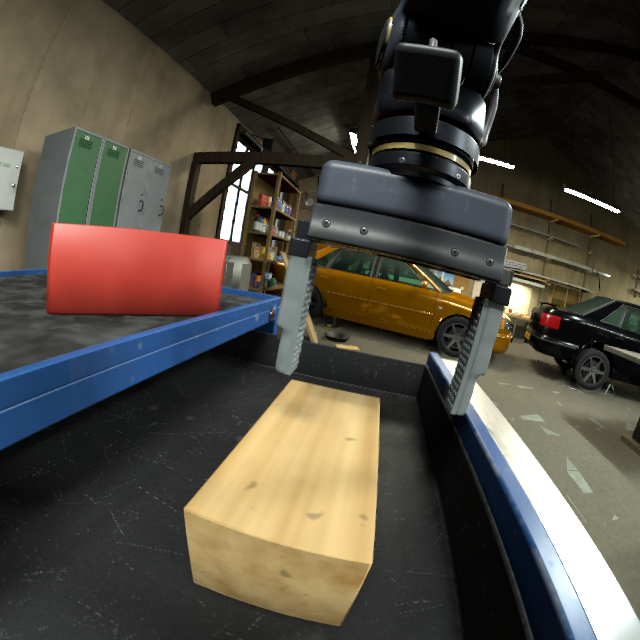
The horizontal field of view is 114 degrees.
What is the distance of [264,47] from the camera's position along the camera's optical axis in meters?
3.031

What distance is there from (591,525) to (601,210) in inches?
424.59

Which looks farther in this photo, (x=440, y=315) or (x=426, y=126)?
(x=440, y=315)

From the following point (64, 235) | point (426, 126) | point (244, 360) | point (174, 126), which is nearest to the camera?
point (426, 126)

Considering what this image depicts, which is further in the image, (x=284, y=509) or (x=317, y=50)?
(x=317, y=50)

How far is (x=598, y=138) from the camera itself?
5.322 m

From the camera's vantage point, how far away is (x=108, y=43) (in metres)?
1.793

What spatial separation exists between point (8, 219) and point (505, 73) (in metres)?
7.380

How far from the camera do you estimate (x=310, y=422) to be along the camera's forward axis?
0.235 meters

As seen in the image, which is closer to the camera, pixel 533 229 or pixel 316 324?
pixel 316 324

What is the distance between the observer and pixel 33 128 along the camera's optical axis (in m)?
1.518

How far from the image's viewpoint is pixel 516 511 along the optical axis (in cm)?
13.4

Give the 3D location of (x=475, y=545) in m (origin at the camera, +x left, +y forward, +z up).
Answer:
(-0.101, 0.155, -0.146)

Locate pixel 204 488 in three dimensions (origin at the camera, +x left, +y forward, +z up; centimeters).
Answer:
(5.9, 14.1, -8.6)

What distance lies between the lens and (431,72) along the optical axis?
8.4cm

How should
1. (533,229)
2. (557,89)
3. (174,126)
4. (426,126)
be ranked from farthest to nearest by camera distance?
(533,229) > (557,89) > (174,126) > (426,126)

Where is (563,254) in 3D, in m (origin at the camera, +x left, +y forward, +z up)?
(-7.392, 7.677, 1.988)

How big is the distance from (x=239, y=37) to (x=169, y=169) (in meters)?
2.005

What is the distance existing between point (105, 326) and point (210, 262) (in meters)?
0.138

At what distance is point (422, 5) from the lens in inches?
4.46

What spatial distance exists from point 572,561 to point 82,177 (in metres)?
2.656

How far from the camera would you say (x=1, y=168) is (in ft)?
4.255

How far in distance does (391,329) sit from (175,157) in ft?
13.391
